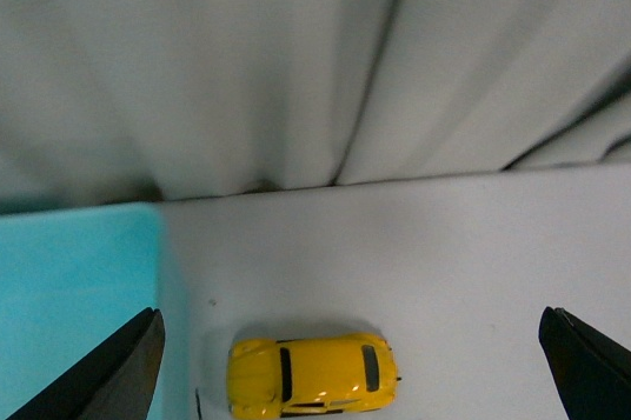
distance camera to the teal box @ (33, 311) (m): 0.302
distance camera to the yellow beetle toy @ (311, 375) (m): 0.259
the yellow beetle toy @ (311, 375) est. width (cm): 4.1
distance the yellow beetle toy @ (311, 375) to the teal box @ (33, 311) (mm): 186
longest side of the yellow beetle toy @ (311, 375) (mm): 101
